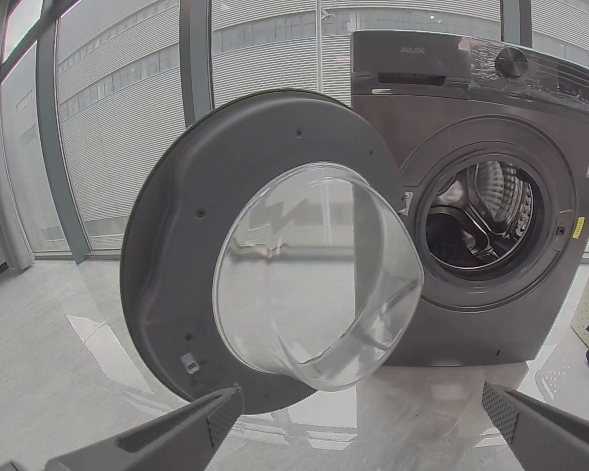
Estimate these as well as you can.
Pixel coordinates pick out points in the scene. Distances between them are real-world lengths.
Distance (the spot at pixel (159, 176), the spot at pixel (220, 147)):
58mm
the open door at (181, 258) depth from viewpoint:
225mm
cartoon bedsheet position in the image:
No cartoon bedsheet in view
